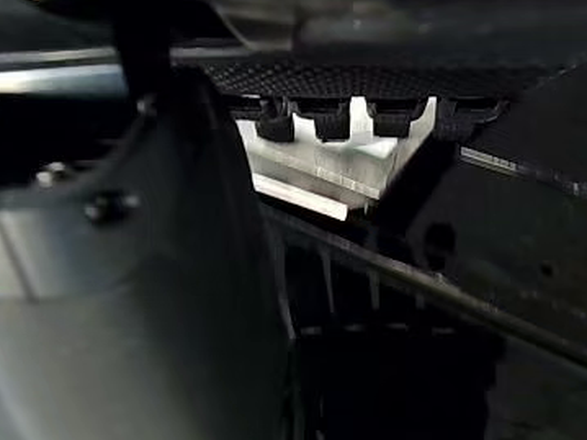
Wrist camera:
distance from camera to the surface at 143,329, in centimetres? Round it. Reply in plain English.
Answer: The depth of the surface at 143,329 is 6 centimeters.
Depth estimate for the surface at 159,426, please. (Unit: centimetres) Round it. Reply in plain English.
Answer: The camera is separated from the surface at 159,426 by 6 centimeters.
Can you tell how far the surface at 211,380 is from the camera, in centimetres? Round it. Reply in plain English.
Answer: The depth of the surface at 211,380 is 7 centimeters.
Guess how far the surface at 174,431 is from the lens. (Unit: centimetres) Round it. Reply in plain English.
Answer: In this image, the depth of the surface at 174,431 is roughly 6 centimeters.
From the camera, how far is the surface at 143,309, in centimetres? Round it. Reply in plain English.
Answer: Measured from the camera, the surface at 143,309 is 6 centimeters away.
